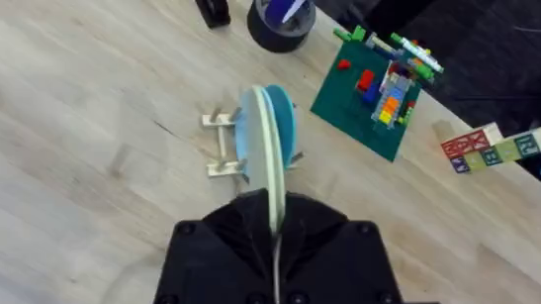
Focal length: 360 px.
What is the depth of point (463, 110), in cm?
184.4
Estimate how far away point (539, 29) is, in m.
2.123
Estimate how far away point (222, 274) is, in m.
0.131
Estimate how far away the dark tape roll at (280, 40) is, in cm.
52.9
